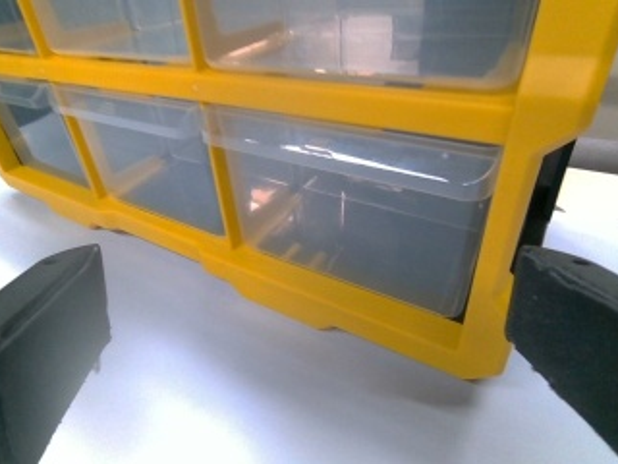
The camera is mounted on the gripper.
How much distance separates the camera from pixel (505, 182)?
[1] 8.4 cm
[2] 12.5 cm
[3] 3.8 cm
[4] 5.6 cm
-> 2
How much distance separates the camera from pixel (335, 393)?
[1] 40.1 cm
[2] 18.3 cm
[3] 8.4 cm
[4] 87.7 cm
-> 2
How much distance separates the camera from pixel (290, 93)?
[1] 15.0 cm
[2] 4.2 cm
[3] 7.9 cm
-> 1
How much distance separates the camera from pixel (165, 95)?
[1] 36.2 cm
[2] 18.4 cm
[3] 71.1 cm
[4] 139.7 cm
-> 2
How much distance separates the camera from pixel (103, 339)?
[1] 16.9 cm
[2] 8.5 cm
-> 2
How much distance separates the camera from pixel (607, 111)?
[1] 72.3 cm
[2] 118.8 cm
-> 2
